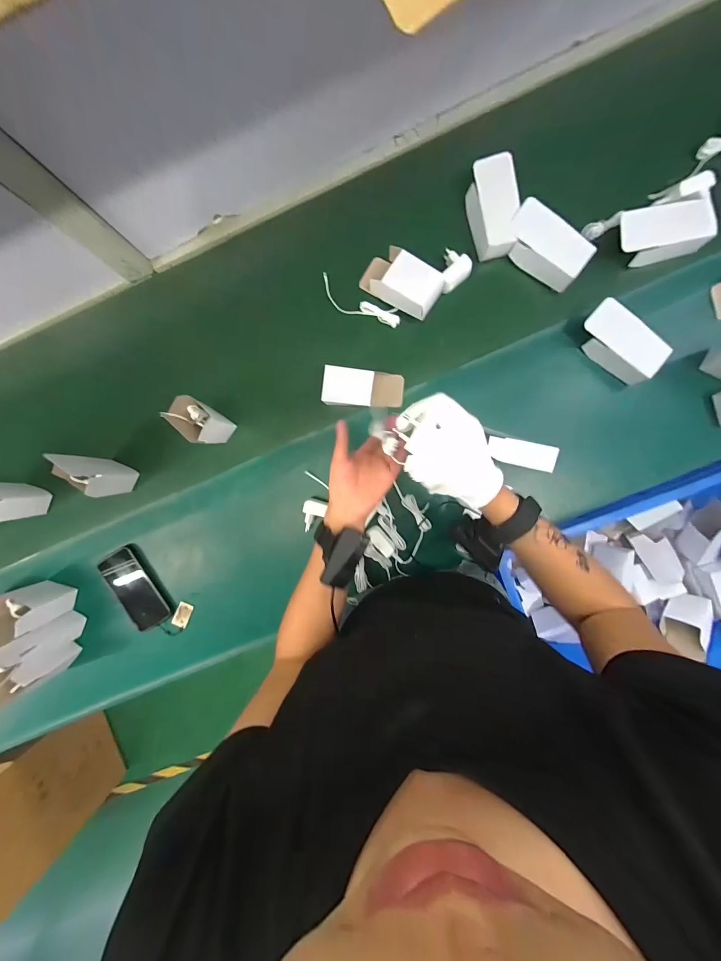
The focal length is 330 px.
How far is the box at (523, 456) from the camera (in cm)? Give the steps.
Opposite edges: (488, 447), (557, 460)
True size ≈ 11.8 cm
Size in pixels = √((557 − 488)² + (460 − 447)²) = 70 px
Distance = focal length × true size / size in pixels = 330 × 11.8 / 70 = 55.6 cm
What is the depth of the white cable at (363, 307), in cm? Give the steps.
Opposite edges: (323, 284), (399, 324)
True size ≈ 16.0 cm
Size in pixels = √((399 − 323)² + (324 − 284)²) = 86 px
Distance = focal length × true size / size in pixels = 330 × 16.0 / 86 = 61.4 cm
